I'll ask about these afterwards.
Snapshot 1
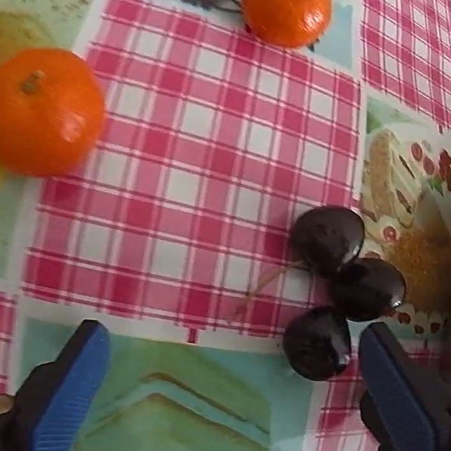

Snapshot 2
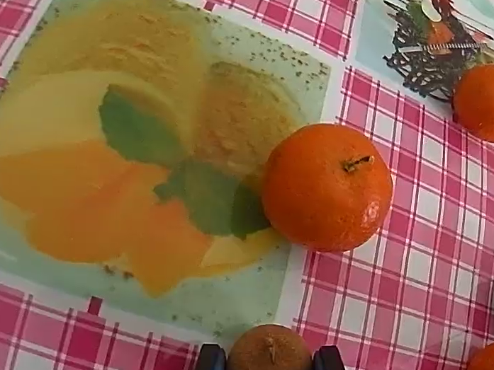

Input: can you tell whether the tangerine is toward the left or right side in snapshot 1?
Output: left
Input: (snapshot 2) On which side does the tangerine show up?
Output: right
